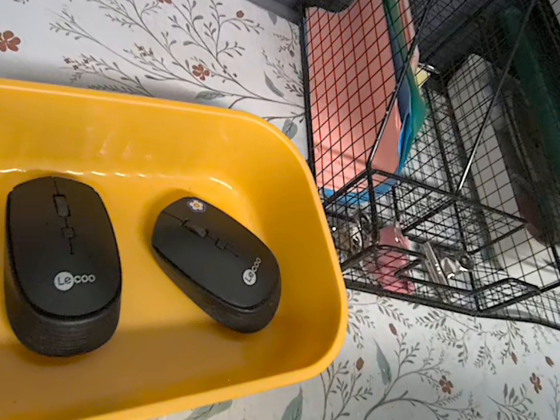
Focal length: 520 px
From one end to the other, the black mouse near (63,263) is roughly 9.5 cm.
The distance from the camera to the black mouse near (63,263) is 27.0 cm.
